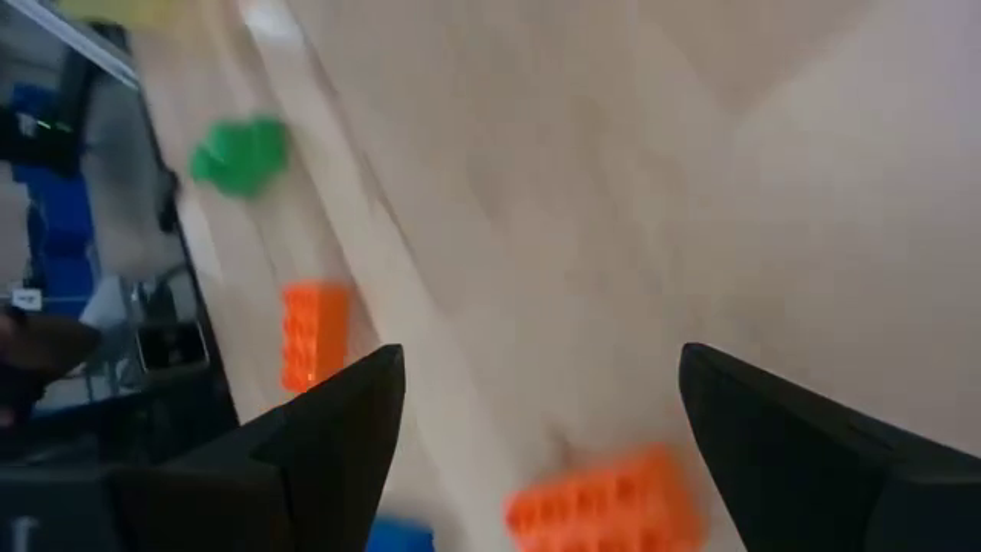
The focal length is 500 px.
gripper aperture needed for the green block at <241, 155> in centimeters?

roughly 6 centimetres

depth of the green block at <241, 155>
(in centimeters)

roughly 30 centimetres

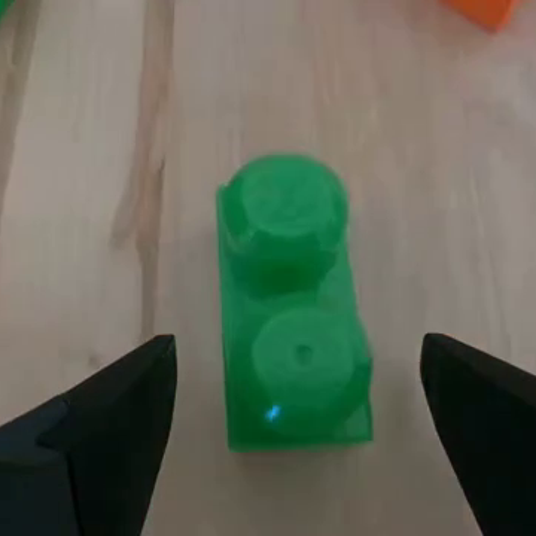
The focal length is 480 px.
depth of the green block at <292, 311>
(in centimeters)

roughly 9 centimetres

